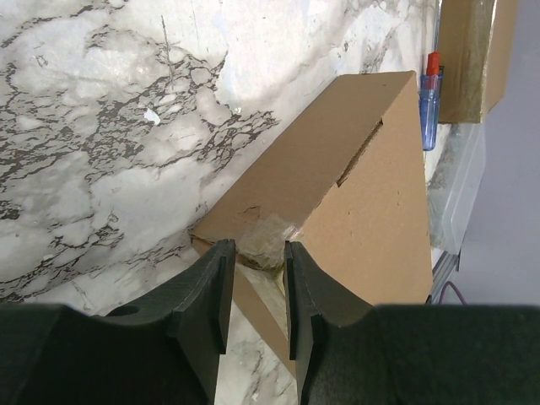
Is the box seen at <475, 29> on the gripper's right or left side? right
how far is the box seen at <475, 29> in front of gripper along the direction its pointing ~13.1 inches
